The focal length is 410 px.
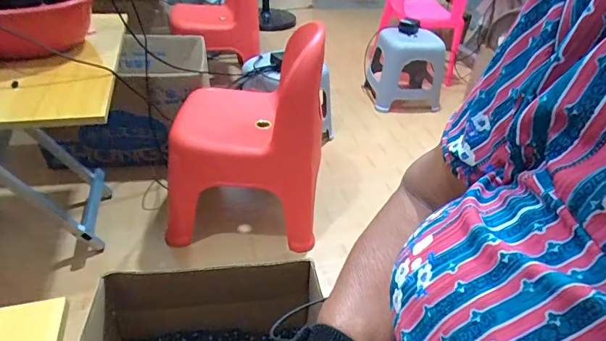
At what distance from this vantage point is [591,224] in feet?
0.54

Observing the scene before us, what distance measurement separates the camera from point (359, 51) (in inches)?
94.95

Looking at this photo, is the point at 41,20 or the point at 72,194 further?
the point at 72,194

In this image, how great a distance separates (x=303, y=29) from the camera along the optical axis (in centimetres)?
100.9

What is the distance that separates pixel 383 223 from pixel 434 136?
1.51 meters

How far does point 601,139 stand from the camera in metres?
0.18

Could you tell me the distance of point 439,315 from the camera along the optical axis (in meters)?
0.20

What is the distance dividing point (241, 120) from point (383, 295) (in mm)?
958

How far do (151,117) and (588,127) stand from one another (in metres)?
1.18

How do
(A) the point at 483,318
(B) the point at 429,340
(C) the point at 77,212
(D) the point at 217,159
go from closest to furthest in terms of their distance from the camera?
(A) the point at 483,318 < (B) the point at 429,340 < (D) the point at 217,159 < (C) the point at 77,212

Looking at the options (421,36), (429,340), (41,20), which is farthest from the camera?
(421,36)

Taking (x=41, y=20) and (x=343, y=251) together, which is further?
(x=343, y=251)

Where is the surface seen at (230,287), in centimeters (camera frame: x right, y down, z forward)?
(-13.3, 21.3, 75.4)

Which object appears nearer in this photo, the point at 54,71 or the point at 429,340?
the point at 429,340

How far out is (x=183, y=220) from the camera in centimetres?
111.5

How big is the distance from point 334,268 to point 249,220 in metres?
0.28

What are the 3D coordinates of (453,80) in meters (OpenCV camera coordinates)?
(0.767, -0.460, 2.110)

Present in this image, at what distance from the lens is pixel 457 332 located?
0.19 meters

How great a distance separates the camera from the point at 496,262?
18.8cm

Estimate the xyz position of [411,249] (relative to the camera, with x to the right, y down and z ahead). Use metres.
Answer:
(0.065, 0.047, 0.249)

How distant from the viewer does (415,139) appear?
5.636ft

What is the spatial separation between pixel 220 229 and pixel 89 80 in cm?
54.7

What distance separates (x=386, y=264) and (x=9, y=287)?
3.906 ft
